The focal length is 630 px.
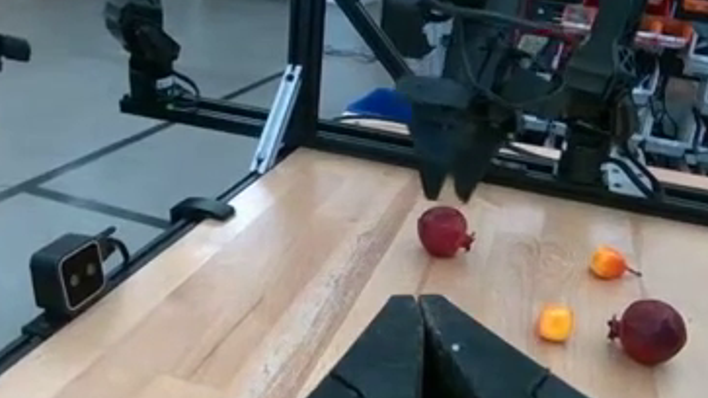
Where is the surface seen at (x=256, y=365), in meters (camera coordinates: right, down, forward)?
(-0.069, 0.117, 0.441)

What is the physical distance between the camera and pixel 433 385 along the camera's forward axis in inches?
3.35

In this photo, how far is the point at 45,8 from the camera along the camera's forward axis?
17.968ft

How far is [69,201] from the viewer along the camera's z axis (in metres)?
2.47

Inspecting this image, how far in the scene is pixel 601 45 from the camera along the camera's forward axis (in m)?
0.69

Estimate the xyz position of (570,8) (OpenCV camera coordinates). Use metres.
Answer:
(0.818, -0.718, 2.404)

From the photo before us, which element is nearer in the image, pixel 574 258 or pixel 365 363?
pixel 365 363

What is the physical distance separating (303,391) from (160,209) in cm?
219.8

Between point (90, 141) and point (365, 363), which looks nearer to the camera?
point (365, 363)

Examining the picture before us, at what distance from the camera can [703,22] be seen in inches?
84.95

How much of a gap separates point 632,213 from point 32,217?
2.20 meters

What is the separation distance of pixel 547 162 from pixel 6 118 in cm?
322.8

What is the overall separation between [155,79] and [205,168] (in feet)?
6.70

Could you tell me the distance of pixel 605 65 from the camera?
69.2cm

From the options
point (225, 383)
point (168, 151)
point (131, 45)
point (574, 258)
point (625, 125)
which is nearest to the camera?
point (225, 383)

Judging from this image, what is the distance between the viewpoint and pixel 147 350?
1.457 ft

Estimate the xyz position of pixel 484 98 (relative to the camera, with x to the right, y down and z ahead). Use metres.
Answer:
(0.112, -0.086, 0.545)

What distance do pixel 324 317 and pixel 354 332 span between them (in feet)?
0.10

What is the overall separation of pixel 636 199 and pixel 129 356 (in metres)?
0.59

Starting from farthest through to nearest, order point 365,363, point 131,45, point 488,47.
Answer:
point 131,45 → point 488,47 → point 365,363

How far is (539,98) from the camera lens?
542mm

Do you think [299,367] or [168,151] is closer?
[299,367]

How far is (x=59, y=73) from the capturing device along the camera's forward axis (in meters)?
4.10
